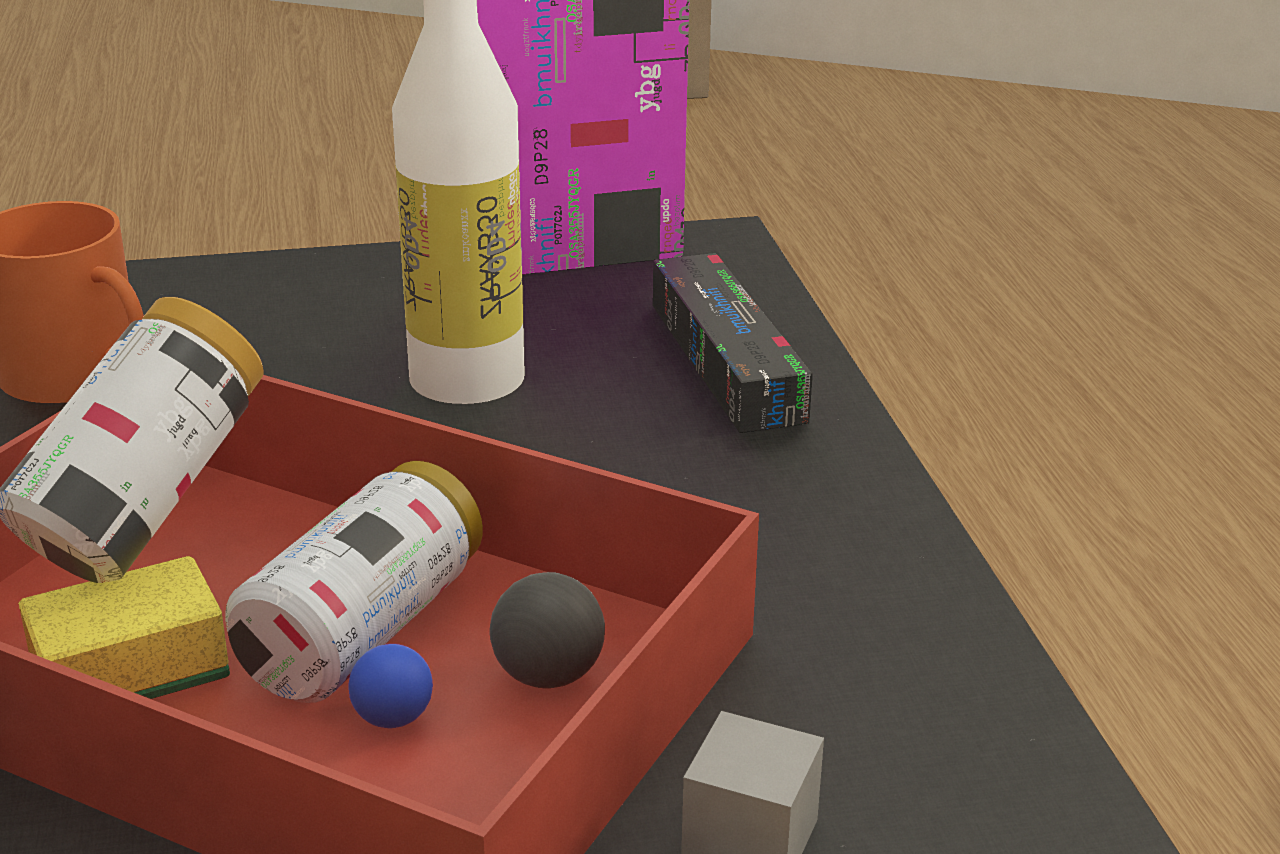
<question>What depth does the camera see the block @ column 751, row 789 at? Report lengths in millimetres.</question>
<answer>727</answer>
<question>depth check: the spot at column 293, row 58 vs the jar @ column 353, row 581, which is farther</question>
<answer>spot at column 293, row 58</answer>
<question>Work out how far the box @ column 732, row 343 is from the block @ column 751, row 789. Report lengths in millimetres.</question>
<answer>433</answer>
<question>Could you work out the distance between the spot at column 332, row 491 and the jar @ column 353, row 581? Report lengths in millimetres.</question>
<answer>177</answer>
